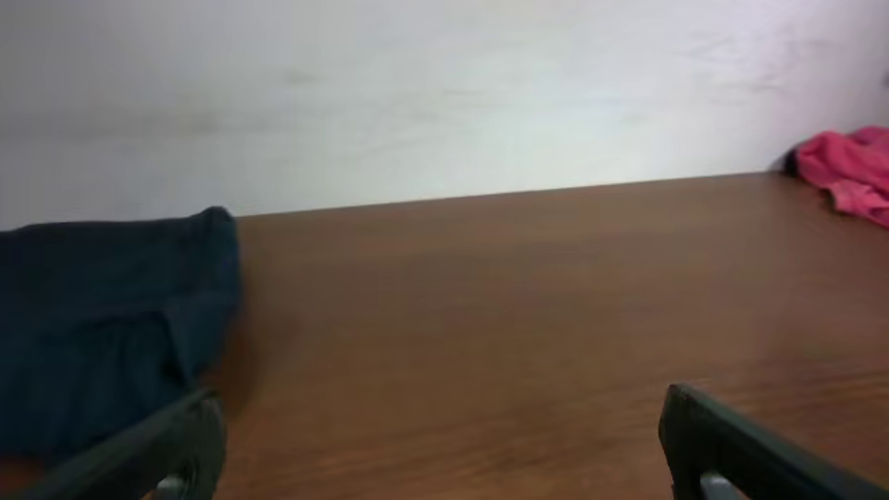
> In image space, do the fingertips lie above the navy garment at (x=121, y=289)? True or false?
False.
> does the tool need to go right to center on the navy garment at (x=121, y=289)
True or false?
False.
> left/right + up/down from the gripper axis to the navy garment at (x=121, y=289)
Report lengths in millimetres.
242 mm left, then 101 mm down.
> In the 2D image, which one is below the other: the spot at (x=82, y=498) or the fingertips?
The spot at (x=82, y=498).
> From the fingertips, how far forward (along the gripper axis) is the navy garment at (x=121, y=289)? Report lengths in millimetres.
216 mm.
